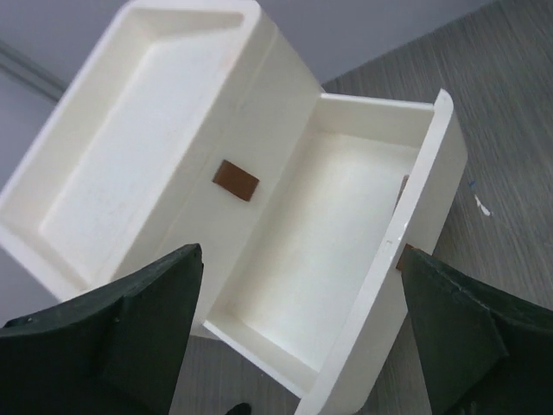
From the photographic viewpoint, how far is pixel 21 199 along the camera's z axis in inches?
14.05

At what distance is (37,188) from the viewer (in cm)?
36.2

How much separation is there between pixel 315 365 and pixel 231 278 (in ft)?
0.347

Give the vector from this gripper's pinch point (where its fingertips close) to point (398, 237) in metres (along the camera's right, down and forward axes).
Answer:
(0.076, 0.002, 0.107)

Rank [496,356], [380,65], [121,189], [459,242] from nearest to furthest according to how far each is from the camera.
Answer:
[496,356], [121,189], [459,242], [380,65]

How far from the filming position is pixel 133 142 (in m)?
0.334

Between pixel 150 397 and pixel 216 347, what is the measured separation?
421 mm

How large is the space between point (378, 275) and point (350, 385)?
8.2cm

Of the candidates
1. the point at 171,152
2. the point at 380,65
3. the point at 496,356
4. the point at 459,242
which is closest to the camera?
the point at 496,356

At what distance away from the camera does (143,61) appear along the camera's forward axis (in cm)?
38.5

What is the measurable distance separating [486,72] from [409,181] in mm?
269

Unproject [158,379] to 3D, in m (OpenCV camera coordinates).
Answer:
(-0.033, 0.049, 0.108)

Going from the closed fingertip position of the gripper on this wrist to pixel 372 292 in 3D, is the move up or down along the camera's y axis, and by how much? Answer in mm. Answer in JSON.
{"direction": "down", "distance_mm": 39}

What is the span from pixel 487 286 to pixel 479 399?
0.093 ft

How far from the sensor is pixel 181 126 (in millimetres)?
299

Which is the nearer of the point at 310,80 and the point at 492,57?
the point at 310,80

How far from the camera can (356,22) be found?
1.771ft

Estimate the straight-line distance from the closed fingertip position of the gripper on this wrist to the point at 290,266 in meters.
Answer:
0.228

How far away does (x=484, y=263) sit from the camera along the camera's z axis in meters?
0.346

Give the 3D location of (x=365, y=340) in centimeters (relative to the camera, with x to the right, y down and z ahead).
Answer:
(6.2, 9.2, 25.5)

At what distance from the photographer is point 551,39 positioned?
0.397m

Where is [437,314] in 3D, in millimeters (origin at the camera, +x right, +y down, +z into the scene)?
(47, 31, 105)

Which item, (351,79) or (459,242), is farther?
(351,79)

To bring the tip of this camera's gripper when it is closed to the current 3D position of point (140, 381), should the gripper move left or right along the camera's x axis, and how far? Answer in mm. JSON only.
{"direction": "left", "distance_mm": 45}

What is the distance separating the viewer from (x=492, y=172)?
0.377 metres

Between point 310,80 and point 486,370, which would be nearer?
point 486,370

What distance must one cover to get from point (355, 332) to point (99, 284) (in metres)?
0.176
